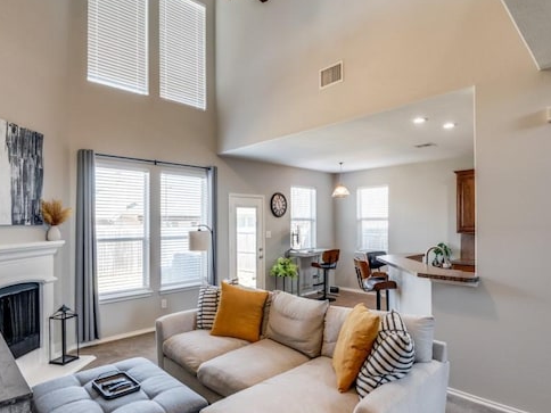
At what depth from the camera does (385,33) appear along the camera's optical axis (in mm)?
3309

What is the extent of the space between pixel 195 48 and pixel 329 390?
5286 millimetres

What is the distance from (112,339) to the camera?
4.46 meters

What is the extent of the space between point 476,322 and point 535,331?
40 centimetres

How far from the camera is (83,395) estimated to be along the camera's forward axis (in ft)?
6.88

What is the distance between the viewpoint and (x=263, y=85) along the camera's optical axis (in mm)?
4733

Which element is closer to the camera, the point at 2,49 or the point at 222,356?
the point at 222,356

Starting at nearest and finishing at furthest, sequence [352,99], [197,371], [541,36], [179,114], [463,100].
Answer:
[541,36], [197,371], [463,100], [352,99], [179,114]

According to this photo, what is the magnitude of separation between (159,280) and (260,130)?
257cm

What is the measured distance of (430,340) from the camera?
2.04 m

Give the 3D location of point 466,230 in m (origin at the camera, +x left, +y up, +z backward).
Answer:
(-2.98, -0.38, -5.12)

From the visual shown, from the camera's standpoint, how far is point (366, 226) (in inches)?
275

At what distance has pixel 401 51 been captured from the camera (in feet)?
10.4

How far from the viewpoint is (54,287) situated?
13.0 ft

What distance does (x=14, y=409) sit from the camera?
3.14ft

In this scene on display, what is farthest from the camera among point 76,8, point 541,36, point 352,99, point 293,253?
point 293,253

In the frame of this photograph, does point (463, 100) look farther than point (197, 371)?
Yes

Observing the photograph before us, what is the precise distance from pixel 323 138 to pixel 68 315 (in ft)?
11.7

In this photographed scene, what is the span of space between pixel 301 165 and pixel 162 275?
319 cm

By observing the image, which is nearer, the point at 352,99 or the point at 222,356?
the point at 222,356

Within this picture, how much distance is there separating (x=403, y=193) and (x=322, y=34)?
348cm

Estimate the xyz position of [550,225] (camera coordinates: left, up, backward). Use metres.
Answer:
(-1.96, -0.14, -2.30)

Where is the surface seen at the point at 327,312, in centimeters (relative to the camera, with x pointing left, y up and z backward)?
(-41, -83, -260)
